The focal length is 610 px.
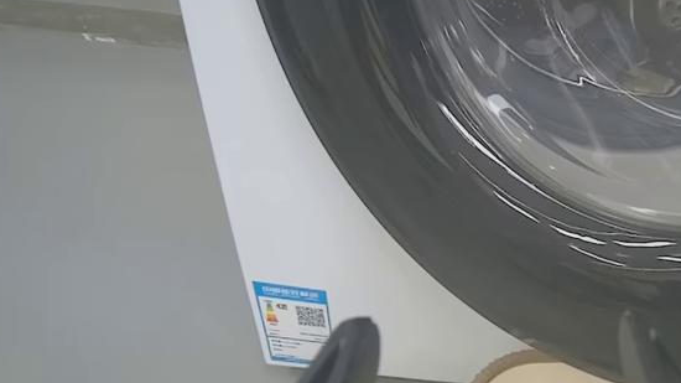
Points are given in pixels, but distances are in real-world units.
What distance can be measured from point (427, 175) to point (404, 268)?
0.415 ft

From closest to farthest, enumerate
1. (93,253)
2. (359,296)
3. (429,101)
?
(429,101) < (359,296) < (93,253)

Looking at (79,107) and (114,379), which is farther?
(79,107)

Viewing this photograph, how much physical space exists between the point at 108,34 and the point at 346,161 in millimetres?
945

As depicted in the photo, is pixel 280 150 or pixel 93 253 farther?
pixel 93 253

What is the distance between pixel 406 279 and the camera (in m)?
0.504

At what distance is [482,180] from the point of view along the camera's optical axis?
1.242ft

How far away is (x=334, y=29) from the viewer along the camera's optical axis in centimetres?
37.2

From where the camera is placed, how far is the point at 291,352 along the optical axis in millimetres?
590

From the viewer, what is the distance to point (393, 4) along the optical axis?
14.51 inches

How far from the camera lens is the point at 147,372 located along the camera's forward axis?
64.4cm

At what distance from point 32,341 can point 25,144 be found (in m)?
0.375

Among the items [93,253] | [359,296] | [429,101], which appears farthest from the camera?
[93,253]

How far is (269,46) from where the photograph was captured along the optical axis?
0.413 meters

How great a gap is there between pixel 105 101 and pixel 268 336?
62.8cm

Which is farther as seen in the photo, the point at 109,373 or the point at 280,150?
the point at 109,373

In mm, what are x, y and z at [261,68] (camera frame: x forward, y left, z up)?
(425, 48, 78)

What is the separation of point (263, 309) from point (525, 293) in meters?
0.272

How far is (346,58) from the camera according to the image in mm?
380

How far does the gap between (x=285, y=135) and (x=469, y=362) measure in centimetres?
26.6

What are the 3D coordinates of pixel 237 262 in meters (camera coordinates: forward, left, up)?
(0.751, 0.113, -0.083)

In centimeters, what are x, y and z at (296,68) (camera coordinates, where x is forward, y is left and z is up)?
(38.9, 2.4, 7.3)

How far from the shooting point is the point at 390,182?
402mm
